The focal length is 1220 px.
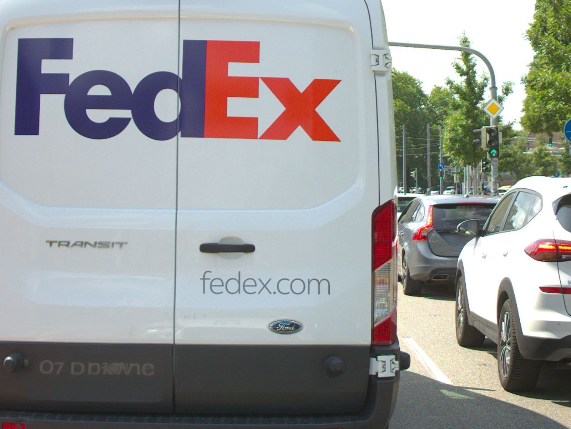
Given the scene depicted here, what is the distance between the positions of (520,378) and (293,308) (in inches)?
165

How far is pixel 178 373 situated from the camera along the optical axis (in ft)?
17.0

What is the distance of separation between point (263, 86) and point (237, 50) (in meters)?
0.19

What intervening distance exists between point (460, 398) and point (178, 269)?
4400mm

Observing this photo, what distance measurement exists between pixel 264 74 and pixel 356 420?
5.04ft

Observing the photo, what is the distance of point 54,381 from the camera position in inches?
210

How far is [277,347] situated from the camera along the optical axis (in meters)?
5.20

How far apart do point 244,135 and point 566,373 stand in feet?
15.7

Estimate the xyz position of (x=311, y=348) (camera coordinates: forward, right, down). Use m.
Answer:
(5.22, 0.11, 0.57)

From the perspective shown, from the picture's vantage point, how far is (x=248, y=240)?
5.24 m

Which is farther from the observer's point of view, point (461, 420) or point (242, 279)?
point (461, 420)

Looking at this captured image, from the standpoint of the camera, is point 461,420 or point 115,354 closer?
point 115,354

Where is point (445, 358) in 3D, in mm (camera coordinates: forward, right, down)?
(11305, 1475, 1317)

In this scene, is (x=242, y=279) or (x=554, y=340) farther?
(x=554, y=340)

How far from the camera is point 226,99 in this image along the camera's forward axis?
5.27 metres

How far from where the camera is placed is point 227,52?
5.34 metres

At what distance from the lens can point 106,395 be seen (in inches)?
208

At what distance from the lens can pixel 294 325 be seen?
5191 millimetres

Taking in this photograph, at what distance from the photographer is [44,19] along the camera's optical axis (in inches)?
210

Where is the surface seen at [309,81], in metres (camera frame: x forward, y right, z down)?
(5.29, 0.10, -0.57)

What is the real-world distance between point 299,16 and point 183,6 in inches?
20.1
